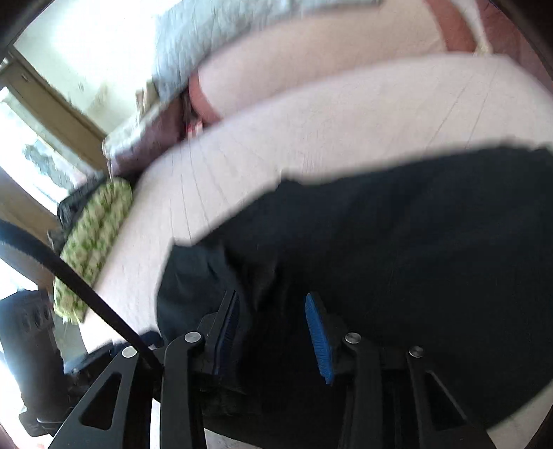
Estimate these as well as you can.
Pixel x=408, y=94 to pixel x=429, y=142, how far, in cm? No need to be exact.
approx. 10cm
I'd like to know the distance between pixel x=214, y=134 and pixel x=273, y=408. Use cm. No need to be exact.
approx. 51cm
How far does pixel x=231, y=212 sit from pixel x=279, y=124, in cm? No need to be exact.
approx. 16cm
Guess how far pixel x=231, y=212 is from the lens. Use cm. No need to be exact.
approx. 21cm
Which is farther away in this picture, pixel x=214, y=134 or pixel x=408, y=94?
pixel x=214, y=134
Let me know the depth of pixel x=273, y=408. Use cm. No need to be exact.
approx. 10cm
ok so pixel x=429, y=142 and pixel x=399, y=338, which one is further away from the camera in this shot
pixel x=429, y=142
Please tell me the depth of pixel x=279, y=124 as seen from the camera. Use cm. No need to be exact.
approx. 29cm
